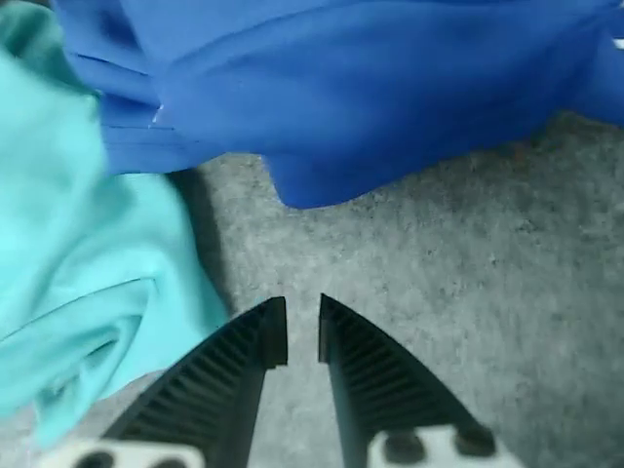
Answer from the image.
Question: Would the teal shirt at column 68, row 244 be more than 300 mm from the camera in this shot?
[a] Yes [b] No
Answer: b

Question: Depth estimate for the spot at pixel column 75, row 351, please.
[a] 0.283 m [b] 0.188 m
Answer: b

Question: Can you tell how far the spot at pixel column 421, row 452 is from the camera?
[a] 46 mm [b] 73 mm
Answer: b

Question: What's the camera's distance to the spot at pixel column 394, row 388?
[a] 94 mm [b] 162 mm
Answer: a

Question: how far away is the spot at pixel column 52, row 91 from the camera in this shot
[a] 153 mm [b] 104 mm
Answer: a

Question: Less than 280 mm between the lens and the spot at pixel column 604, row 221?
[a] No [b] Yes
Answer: b

